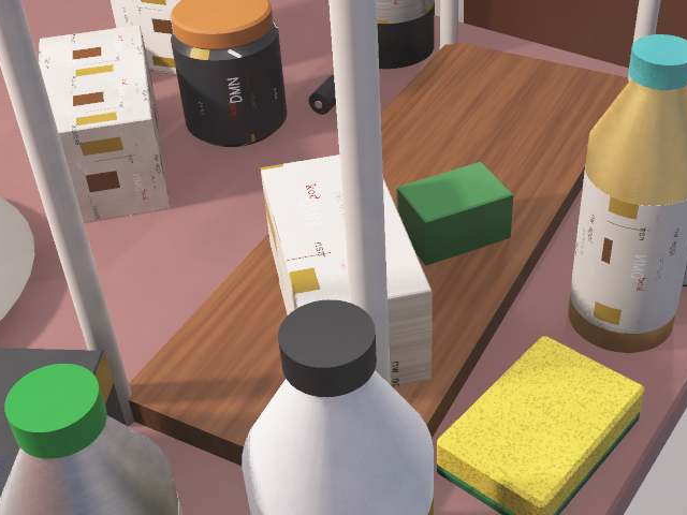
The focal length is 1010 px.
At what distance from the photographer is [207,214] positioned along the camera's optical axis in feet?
2.223

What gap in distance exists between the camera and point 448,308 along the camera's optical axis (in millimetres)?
569

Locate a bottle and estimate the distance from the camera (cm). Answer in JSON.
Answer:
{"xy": [640, 202], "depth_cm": 49.2}

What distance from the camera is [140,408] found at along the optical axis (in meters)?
0.529

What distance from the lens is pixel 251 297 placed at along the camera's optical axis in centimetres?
58.5

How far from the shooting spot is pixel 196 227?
66.7cm

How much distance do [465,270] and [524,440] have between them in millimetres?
137

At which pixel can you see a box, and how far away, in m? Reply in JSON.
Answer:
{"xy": [106, 120], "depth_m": 0.638}

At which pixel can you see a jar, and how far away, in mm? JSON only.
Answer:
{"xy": [229, 70], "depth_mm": 691}

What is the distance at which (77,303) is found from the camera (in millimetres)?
481

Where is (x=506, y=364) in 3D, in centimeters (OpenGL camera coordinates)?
(9.0, -5.9, -55.7)

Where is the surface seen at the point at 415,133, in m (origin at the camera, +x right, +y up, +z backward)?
(0.051, 0.087, -0.708)

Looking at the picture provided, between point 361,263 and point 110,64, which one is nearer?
point 361,263

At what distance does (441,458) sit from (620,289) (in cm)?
13.4

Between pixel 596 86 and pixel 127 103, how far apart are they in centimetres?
34.0

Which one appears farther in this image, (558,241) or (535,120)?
(535,120)

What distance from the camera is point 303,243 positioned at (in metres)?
0.520

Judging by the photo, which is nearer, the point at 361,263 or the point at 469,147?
the point at 361,263

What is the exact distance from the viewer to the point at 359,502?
0.322 m

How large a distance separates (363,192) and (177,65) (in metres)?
0.400

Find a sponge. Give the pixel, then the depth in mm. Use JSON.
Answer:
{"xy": [539, 431], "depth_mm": 487}
